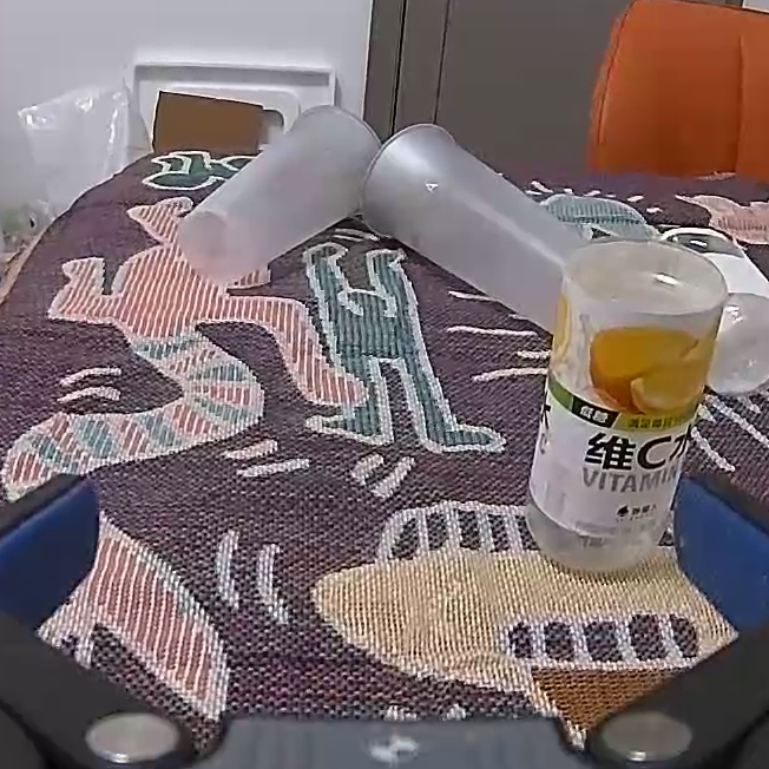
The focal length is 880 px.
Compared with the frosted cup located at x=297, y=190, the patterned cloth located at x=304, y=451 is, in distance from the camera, closer.
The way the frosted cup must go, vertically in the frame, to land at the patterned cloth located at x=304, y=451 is down.
